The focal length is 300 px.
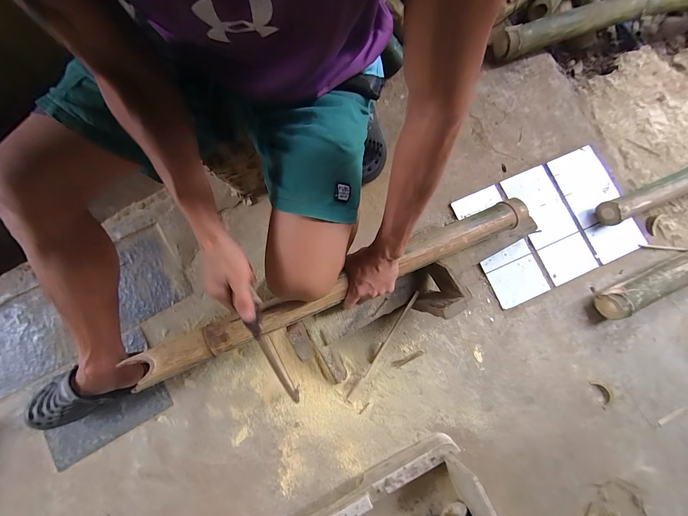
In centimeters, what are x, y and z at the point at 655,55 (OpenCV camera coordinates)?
(105.4, -68.5, 103.0)

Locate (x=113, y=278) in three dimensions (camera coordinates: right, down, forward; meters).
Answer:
(-0.436, 0.039, 0.574)

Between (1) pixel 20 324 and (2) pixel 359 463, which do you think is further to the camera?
(1) pixel 20 324

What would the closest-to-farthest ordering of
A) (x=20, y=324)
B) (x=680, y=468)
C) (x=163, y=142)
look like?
1. (x=163, y=142)
2. (x=680, y=468)
3. (x=20, y=324)

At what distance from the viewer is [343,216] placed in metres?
0.459

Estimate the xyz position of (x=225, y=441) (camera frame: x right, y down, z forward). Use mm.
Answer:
(-277, 429, 710)

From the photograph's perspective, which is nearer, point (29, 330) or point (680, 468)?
point (680, 468)

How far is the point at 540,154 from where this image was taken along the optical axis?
33.42 inches

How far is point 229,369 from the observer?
74.1cm

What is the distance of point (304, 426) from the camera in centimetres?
70.8

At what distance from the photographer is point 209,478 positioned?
69.3cm

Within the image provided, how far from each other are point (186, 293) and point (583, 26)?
1323 millimetres

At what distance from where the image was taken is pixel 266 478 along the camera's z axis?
68.6 centimetres

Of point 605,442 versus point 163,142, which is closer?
point 163,142

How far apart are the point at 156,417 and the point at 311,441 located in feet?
1.245

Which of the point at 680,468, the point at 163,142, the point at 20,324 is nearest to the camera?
the point at 163,142

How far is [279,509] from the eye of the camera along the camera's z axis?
66.7 cm

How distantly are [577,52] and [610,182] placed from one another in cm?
54.7

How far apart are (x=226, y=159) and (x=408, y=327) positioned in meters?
0.551

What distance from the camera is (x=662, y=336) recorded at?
0.753 metres

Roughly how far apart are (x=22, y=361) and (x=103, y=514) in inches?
16.26

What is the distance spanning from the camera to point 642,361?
72.7cm

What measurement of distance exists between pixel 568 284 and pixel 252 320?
777mm
